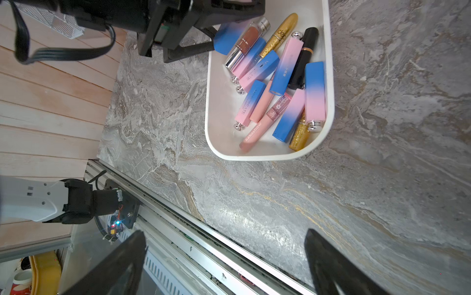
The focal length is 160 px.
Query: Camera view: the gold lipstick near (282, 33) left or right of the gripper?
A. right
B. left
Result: A
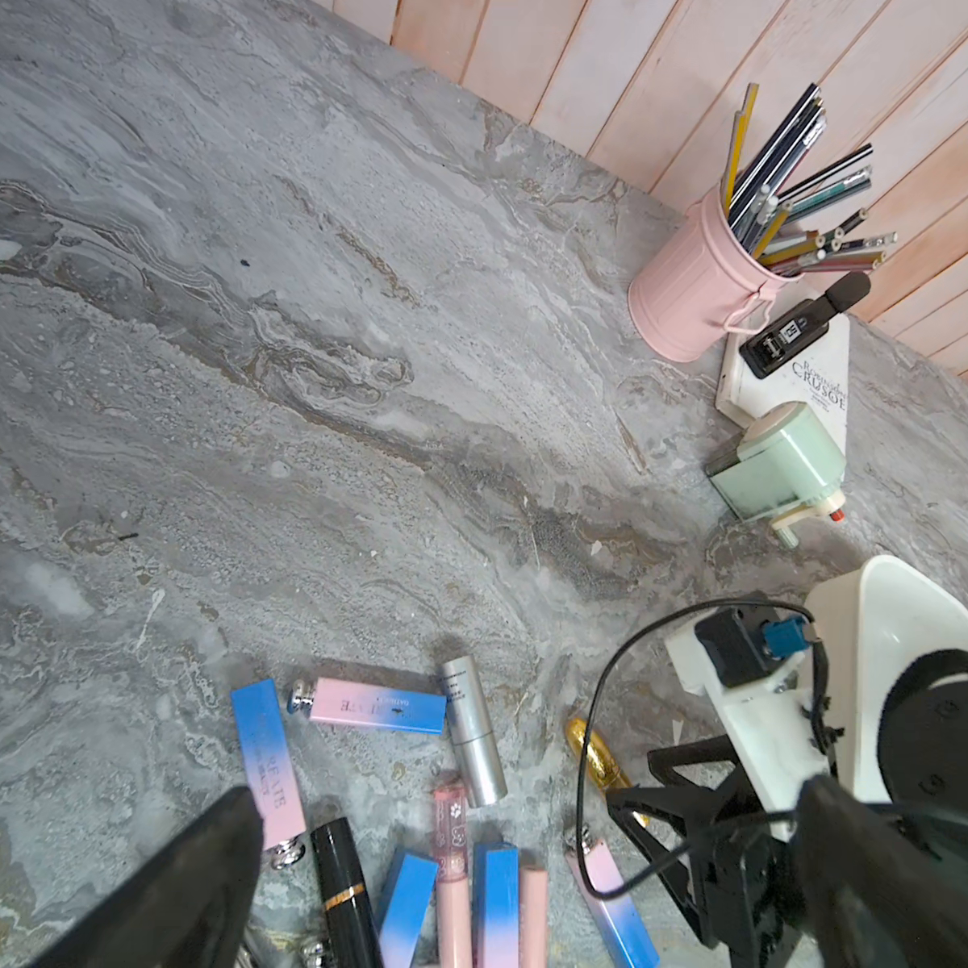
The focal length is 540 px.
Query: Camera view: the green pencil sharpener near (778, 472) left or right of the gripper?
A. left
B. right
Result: B
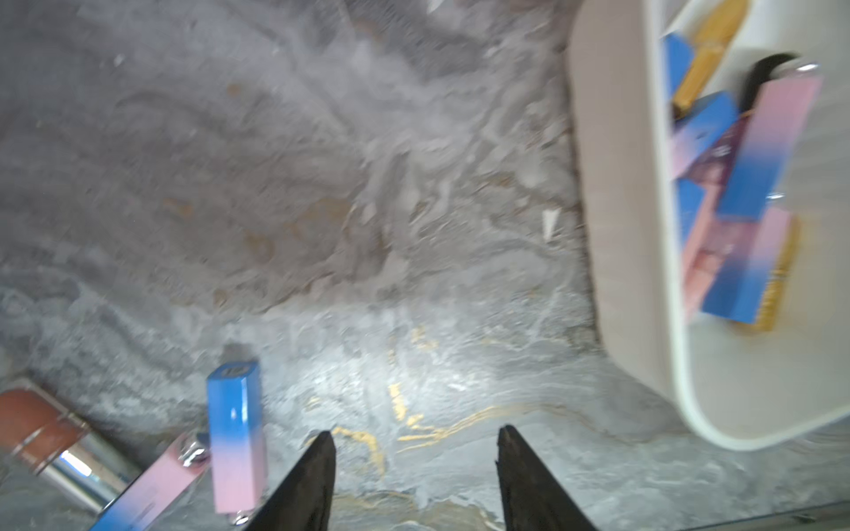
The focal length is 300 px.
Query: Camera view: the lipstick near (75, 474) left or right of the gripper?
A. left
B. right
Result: A
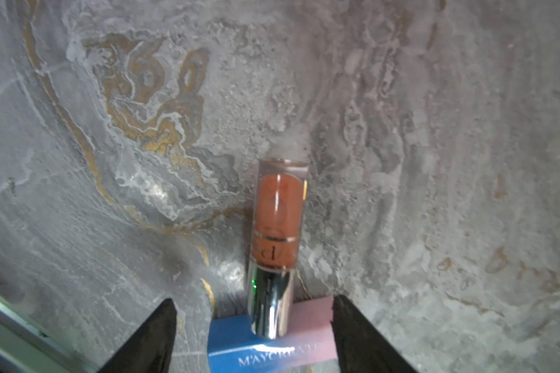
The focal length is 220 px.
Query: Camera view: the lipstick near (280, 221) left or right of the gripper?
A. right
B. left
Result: A
